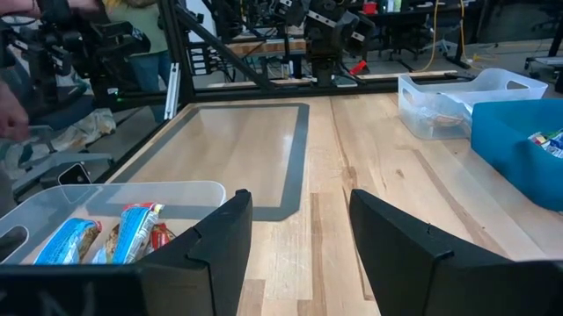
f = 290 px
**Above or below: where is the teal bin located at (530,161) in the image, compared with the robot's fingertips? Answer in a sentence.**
The teal bin located at (530,161) appears above the robot's fingertips in the image.

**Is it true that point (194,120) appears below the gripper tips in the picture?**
No.

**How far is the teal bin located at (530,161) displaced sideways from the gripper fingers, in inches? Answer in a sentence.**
To be in line with the teal bin located at (530,161), the fingertips should slide 11in to the right.

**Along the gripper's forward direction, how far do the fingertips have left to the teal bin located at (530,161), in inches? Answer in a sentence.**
The approach depth from the fingertips to the teal bin located at (530,161) is about 8in.

